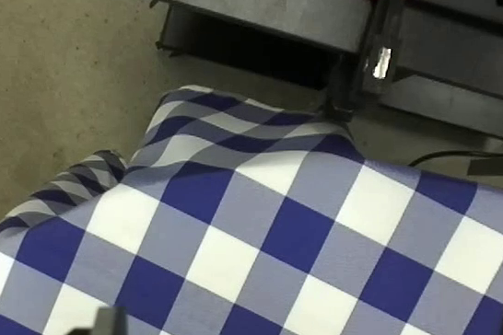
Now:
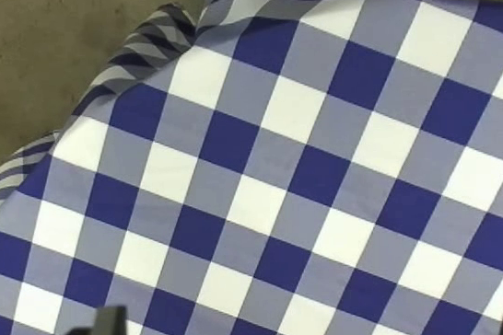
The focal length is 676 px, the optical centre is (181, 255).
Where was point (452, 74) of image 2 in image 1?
[393, 244]
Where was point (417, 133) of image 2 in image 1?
[355, 304]
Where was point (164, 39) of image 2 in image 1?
[95, 181]
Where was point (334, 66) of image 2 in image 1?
[270, 222]
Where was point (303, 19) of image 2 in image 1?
[239, 169]
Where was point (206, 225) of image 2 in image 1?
out of view
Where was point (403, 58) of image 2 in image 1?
[342, 221]
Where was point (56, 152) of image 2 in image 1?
out of view
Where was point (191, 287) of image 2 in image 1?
out of view
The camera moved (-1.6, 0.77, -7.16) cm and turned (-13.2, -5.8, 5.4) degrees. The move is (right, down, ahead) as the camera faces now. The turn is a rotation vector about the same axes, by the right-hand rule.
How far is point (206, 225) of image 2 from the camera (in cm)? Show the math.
Same point in image 1: out of view, so can't triangulate
Depth by eye ≈ 60.0 cm
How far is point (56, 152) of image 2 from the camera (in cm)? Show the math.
Same point in image 1: out of view, so can't triangulate
Depth by eye ≈ 59.1 cm
